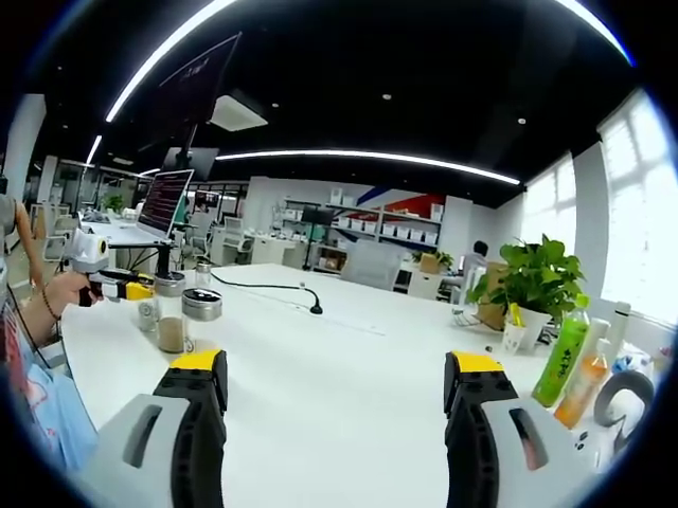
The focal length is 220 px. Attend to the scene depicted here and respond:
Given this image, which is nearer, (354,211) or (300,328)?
(300,328)

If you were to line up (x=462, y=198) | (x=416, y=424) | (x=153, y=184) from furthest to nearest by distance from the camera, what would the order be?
(x=462, y=198)
(x=153, y=184)
(x=416, y=424)

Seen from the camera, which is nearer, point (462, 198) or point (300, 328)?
point (300, 328)

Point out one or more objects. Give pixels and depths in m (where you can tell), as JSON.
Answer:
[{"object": "potted plant", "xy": [541, 280]}, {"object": "green drink bottle", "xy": [561, 360]}, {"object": "table", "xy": [339, 372], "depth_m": 0.339}, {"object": "monitor", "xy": [164, 202], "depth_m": 0.600}]

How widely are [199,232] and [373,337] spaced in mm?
2717

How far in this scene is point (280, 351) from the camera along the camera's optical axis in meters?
0.366

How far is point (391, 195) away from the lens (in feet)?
17.049

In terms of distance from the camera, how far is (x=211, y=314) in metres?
0.230

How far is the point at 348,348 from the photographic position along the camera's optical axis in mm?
431

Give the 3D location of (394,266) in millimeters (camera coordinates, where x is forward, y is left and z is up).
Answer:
(1538, -402, -91)

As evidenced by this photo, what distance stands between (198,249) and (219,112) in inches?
78.87

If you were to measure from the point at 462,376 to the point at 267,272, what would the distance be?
102.6 centimetres

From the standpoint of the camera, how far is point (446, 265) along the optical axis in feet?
9.547

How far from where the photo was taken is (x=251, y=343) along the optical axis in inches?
14.55

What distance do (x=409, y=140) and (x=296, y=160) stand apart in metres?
2.900

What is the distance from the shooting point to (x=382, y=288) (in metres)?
1.556

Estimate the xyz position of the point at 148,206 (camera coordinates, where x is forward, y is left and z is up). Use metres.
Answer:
(0.645, 0.756, 0.186)

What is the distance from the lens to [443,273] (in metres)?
2.888
